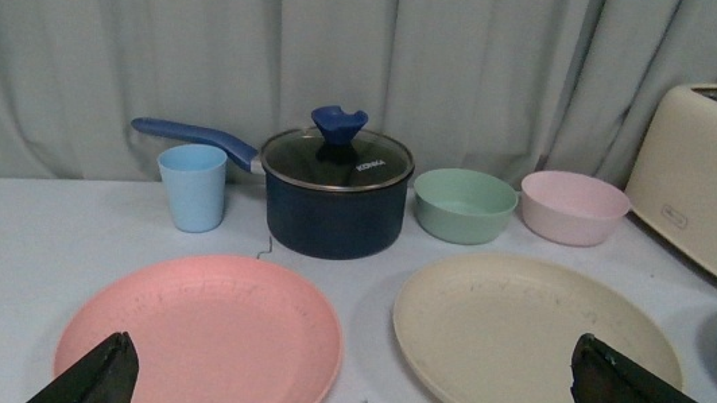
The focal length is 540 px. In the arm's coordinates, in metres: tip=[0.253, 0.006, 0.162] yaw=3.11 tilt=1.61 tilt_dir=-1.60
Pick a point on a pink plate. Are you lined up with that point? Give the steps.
Pink plate: at (206, 353)
Going straight down, the gripper lands: below the image
Error right in the image ≈ -0.072 m
Error up in the image ≈ 0.270 m
Image right, in the arm's axes = (cos(yaw), sin(yaw)) = (cos(3.11), sin(3.11)) = (-1.000, 0.032)
Image up, in the arm's axes = (-sin(yaw), cos(yaw)) = (-0.032, -1.000)
Move = error right * image right + error up * image up = -0.072 * (-1.000, 0.032) + 0.270 * (-0.032, -1.000) = (0.063, -0.272) m
Target = tip + move = (0.253, 0.006) + (0.063, -0.272) = (0.316, -0.266) m
Length of the move = sqrt(0.063^2 + (-0.272)^2) = 0.279 m
Lined up (within 0.02 m)? 0.279 >= 0.02, so no
